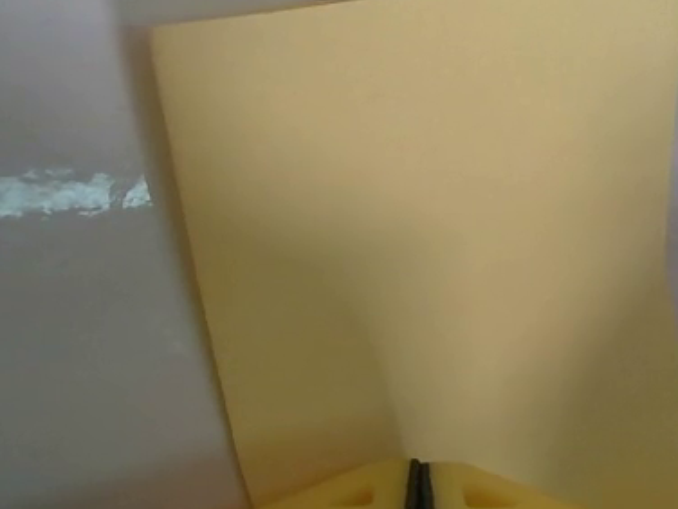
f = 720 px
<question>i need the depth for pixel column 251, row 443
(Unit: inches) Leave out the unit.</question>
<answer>3.3</answer>
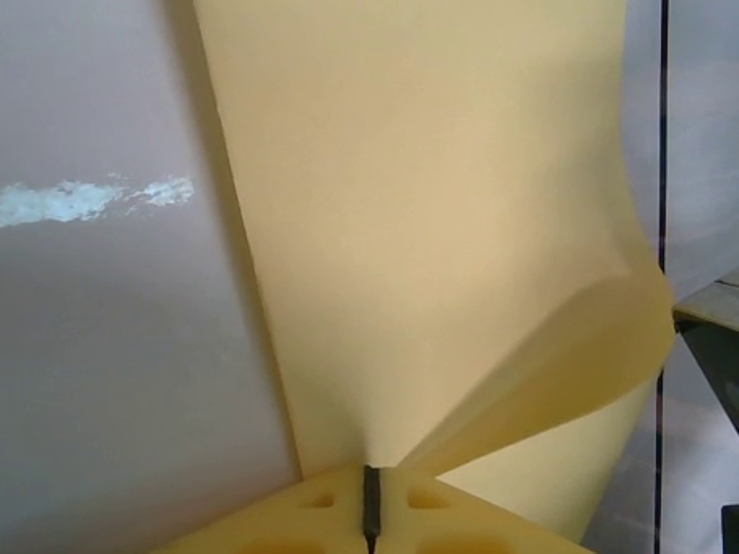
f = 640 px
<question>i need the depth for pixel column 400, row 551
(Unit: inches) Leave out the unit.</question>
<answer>2.7</answer>
